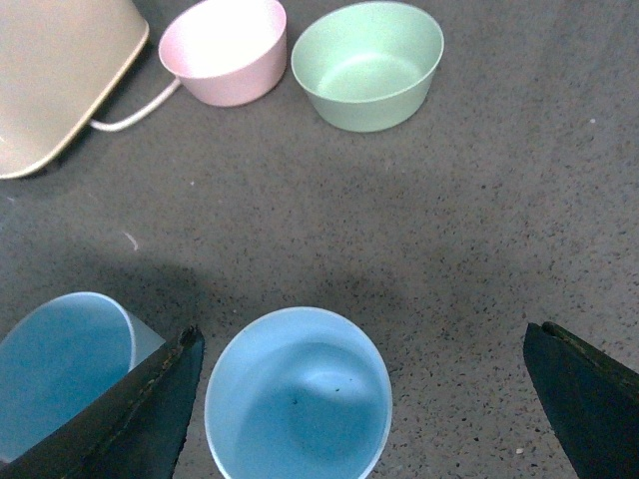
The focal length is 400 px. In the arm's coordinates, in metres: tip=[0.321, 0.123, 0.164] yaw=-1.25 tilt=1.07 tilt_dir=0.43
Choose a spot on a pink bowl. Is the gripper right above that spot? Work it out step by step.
Pink bowl: pixel (223, 47)
Where the gripper would land: (373, 389)
Offset right in the picture ~ -0.131 m
Offset up in the picture ~ 0.335 m
Picture right, in the arm's axes = (cos(yaw), sin(yaw)) = (cos(-1.25), sin(-1.25)) = (0.315, -0.949)
Picture up, in the arm's axes = (-sin(yaw), cos(yaw)) = (0.949, 0.315)
Move = offset right * picture right + offset up * picture up = -0.131 * (0.315, -0.949) + 0.335 * (0.949, 0.315) = (0.277, 0.230) m
Target = tip + move = (0.321, 0.123) + (0.277, 0.230) = (0.598, 0.353) m
Distance to move = sqrt(0.277**2 + 0.230**2) = 0.360 m
Lined up (within 0.02 m)? 0.360 >= 0.02, so no
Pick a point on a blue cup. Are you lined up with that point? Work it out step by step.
Blue cup: pixel (298, 406)
Where the gripper would land: (373, 389)
Offset right in the picture ~ -0.047 m
Offset up in the picture ~ 0.004 m
Picture right, in the arm's axes = (cos(yaw), sin(yaw)) = (cos(-1.25), sin(-1.25)) = (0.315, -0.949)
Picture up, in the arm's axes = (-sin(yaw), cos(yaw)) = (0.949, 0.315)
Move = offset right * picture right + offset up * picture up = -0.047 * (0.315, -0.949) + 0.004 * (0.949, 0.315) = (-0.011, 0.046) m
Target = tip + move = (0.321, 0.123) + (-0.011, 0.046) = (0.310, 0.169) m
Distance to move = sqrt((-0.011)**2 + 0.046**2) = 0.047 m
Lined up (within 0.02 m)? 0.047 >= 0.02, so no
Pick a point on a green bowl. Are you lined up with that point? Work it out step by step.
Green bowl: pixel (364, 62)
Where the gripper would land: (373, 389)
Offset right in the picture ~ 0.006 m, after correcting for the viewing angle (in raw pixels, the point is left of the landing spot)
Offset up in the picture ~ 0.291 m
Picture right, in the arm's axes = (cos(yaw), sin(yaw)) = (cos(-1.25), sin(-1.25)) = (0.315, -0.949)
Picture up, in the arm's axes = (-sin(yaw), cos(yaw)) = (0.949, 0.315)
Move = offset right * picture right + offset up * picture up = 0.006 * (0.315, -0.949) + 0.291 * (0.949, 0.315) = (0.278, 0.086) m
Target = tip + move = (0.321, 0.123) + (0.278, 0.086) = (0.599, 0.209) m
Distance to move = sqrt(0.278**2 + 0.086**2) = 0.291 m
Lined up (within 0.02 m)? 0.291 >= 0.02, so no
